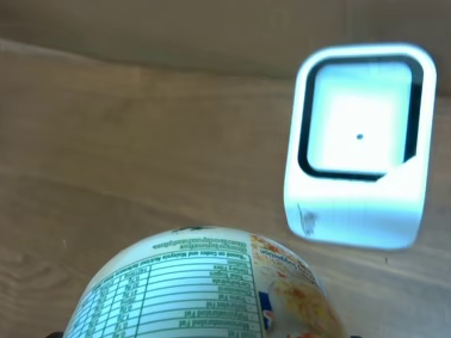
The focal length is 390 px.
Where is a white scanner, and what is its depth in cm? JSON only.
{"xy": [365, 84], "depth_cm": 25.4}
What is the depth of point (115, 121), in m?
0.45
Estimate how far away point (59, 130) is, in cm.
47.1
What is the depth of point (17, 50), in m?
0.58
